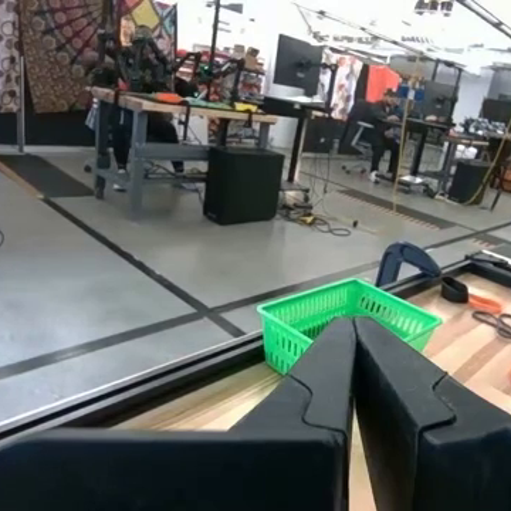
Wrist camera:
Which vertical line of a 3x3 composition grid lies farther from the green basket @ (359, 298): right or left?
left

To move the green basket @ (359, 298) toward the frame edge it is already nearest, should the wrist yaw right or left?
left

